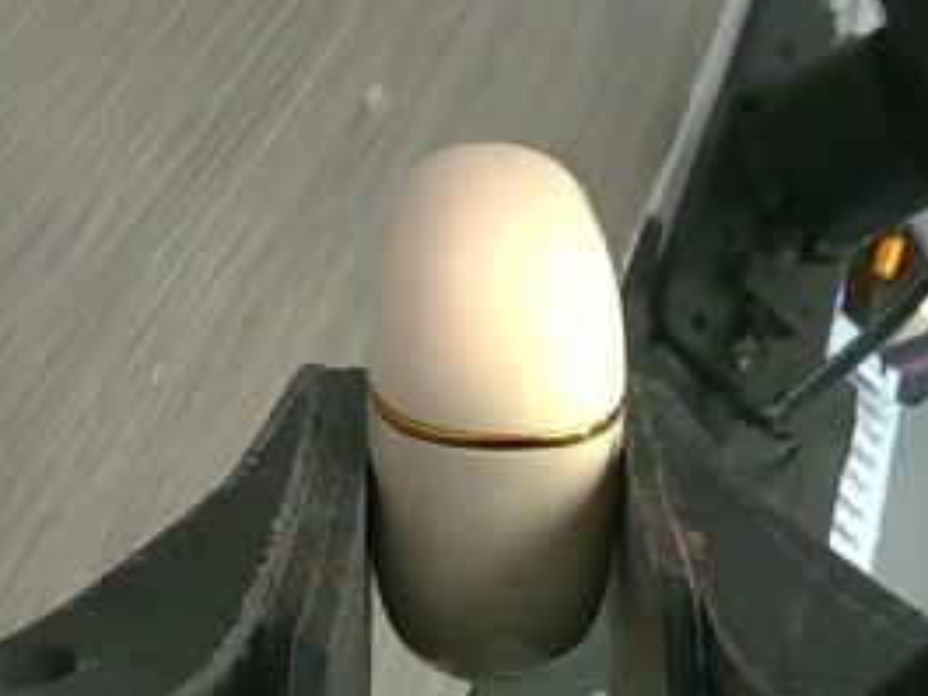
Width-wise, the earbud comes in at 2.1 cm.
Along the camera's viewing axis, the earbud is 11.4 cm out.
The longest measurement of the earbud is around 4.8 cm.
